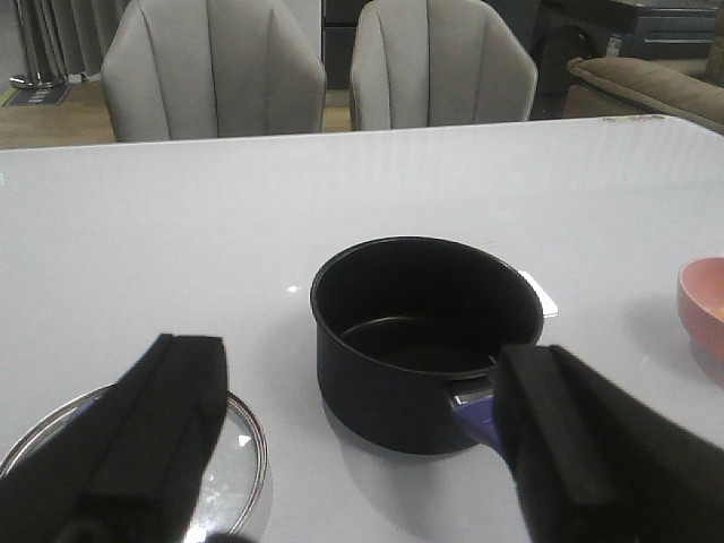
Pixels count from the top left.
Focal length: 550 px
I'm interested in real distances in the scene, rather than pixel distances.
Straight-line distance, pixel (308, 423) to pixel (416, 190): 42.1 centimetres.
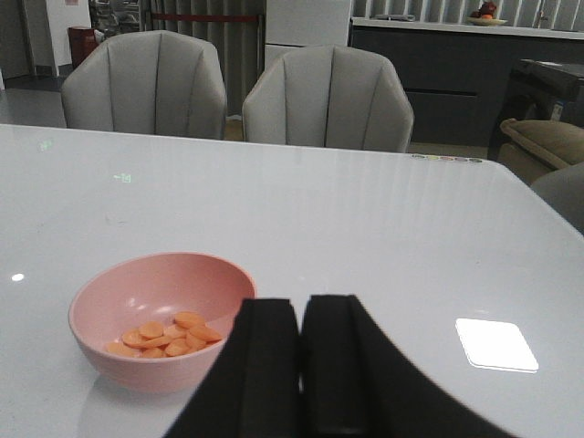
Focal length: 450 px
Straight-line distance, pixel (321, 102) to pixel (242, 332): 128.1 centimetres.
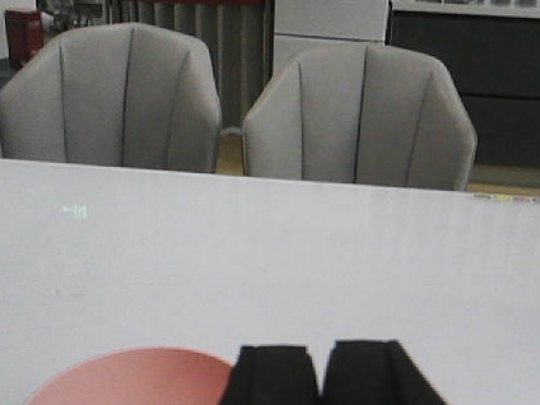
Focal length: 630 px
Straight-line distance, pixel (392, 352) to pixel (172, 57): 135.9 centimetres.
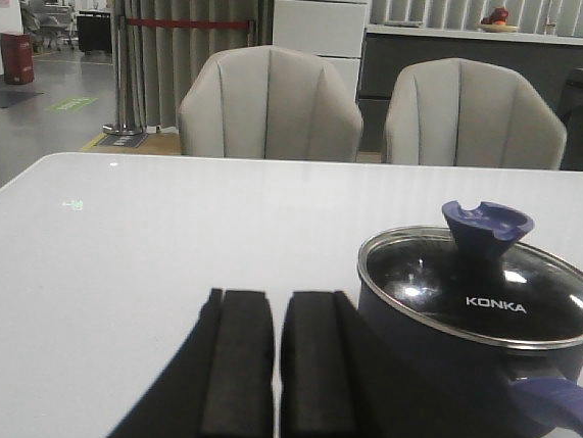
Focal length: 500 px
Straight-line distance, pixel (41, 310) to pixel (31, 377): 9.0 centimetres.
